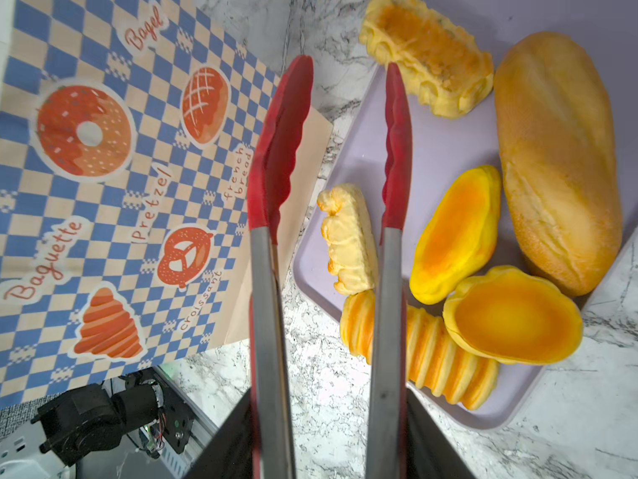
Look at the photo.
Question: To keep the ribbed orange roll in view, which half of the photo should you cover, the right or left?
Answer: Left.

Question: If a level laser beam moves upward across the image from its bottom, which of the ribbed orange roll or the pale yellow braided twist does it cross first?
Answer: The ribbed orange roll.

